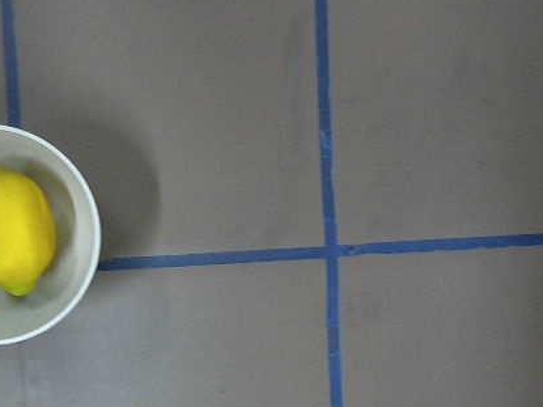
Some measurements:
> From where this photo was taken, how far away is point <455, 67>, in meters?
0.493 meters
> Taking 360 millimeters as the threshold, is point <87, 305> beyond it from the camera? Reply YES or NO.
YES
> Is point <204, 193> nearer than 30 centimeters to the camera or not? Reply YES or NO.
NO
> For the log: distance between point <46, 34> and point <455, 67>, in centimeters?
32.1 centimeters
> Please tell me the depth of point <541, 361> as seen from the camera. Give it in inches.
19.5 inches
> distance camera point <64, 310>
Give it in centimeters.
40.7 centimeters
